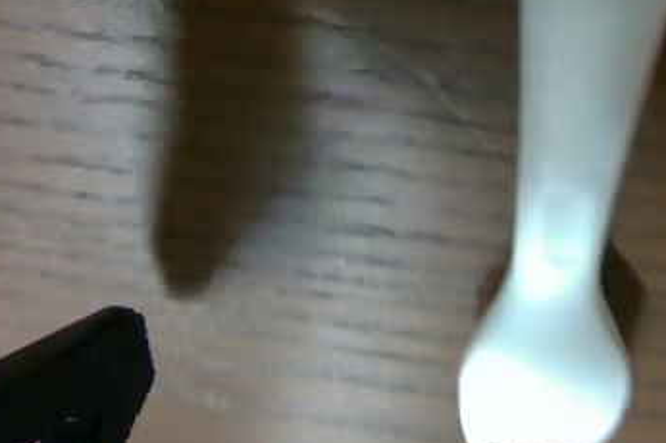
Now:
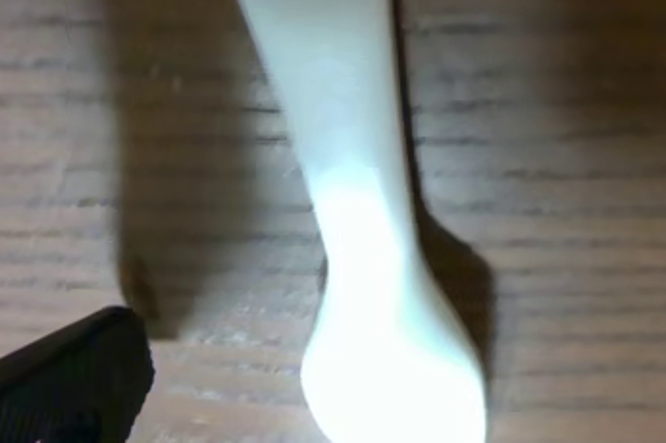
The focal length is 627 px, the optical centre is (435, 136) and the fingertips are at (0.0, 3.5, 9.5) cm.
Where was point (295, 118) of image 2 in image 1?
[530, 129]
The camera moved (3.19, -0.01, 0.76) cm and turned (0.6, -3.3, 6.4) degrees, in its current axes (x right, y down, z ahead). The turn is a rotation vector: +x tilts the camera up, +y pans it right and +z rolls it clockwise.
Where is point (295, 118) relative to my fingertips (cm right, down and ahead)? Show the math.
Match in image 1: (530, 129)
Lens distortion: small
With the camera's turn undone = (530, 129) rotated by (-0.6, 3.3, -6.4) degrees = (566, 123)
Shift in x = 566 - 295 = 271 px
Pixels from centre = 566 - 435 = 131 px
Depth = (focal length * move right - pixels from centre * move ahead) / shift = (627 * 3.19 - 131 * 0.76) / 271 = (2000.13 - 99.56) / 271 = 1900.57 / 271 = 7.0 cm
Right of the camera = (x - centre x) * depth / focal length = (295 - 435) * 7.0 / 627 = -1.6 cm
Down from the camera = (y - centre y) * depth / focal length = (118 - 136) * 7.0 / 627 = -0.2 cm
Offset = (right, down, depth) - fingertips = (-1.6, -0.2, 7.0) - (0.0, 3.5, 9.5) = (-1.6, -3.7, -2.5) cm
Is that point where the fingertips would close? no
